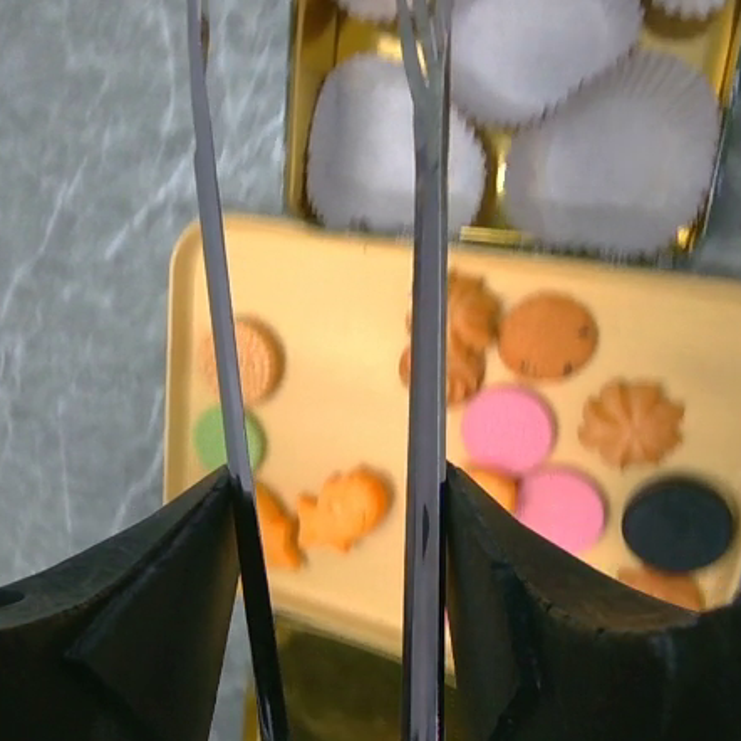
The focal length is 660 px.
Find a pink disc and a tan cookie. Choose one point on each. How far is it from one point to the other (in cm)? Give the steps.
Pink disc: at (508, 426), depth ~ 31.7 cm
Tan cookie: at (549, 336), depth ~ 29.9 cm
Offset across the image ~ 4.4 cm
Depth offset = 31.7 - 29.9 = 1.8 cm
Total distance = sqrt(offset across the image**2 + depth offset**2) = sqrt(4.4**2 + 1.8**2) = 4.8 cm
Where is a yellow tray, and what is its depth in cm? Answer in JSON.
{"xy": [725, 351], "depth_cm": 28.0}
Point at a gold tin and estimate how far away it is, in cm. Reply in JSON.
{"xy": [326, 34], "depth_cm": 29.3}
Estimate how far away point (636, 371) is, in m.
0.296
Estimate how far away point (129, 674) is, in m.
0.077
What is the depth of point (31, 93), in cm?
38.4
